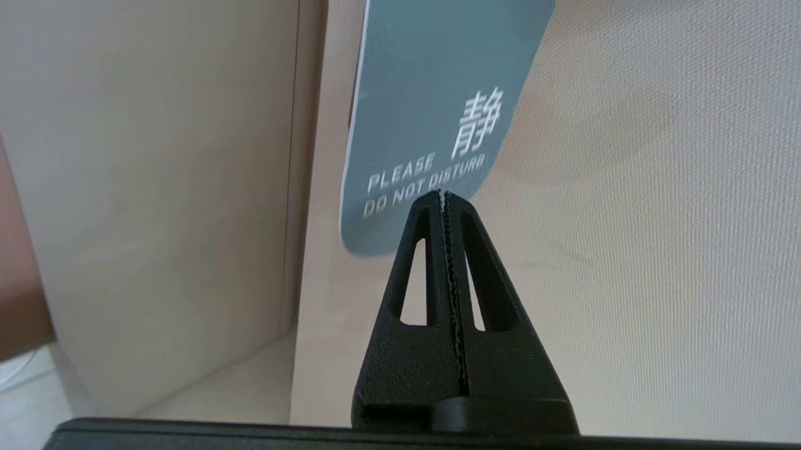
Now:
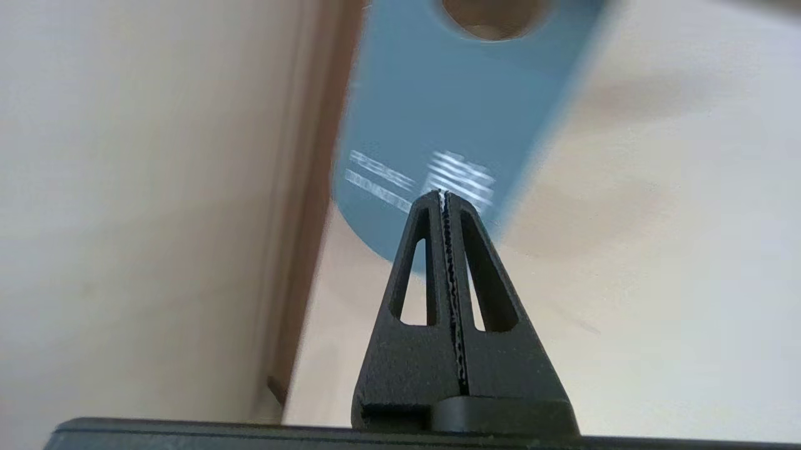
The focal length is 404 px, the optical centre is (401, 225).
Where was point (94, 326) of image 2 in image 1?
[133, 244]
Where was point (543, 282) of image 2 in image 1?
[534, 210]
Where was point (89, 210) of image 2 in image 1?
[111, 134]
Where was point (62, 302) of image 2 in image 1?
[101, 221]
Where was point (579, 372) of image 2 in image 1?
[568, 304]
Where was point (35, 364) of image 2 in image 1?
[88, 275]
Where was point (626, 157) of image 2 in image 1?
[631, 64]
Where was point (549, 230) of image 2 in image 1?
[541, 152]
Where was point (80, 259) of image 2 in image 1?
[111, 181]
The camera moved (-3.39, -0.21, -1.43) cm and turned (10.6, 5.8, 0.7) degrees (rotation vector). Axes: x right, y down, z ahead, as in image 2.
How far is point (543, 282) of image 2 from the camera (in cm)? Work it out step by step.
Match in image 1: (534, 210)
Lens distortion: small
With the camera's turn undone = (534, 210) rotated by (-10.6, -5.8, -0.7) degrees = (491, 283)
Disparity in x = 491 − 543 = -52 px
Pixels from centre = 491 − 401 = 90 px
Depth = (focal length × move right − pixels from centre × move ahead) ÷ disparity = (404 × (-3.39) − 90 × (-1.43)) ÷ (-52) = (-1369.56 − (-128.7)) ÷ (-52) = -1240.86 ÷ (-52) = 23.9 cm
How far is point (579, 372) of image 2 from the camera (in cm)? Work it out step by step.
Match in image 1: (568, 304)
Lens distortion: small
With the camera's turn undone = (568, 304) rotated by (-10.6, -5.8, -0.7) degrees = (531, 379)
Disparity in x = 531 − 579 = -48 px
Pixels from centre = 531 − 401 = 130 px
Depth = (focal length × move right − pixels from centre × move ahead) ÷ disparity = (404 × (-3.39) − 130 × (-1.43)) ÷ (-48) = (-1369.56 − (-185.9)) ÷ (-48) = -1183.66 ÷ (-48) = 24.7 cm
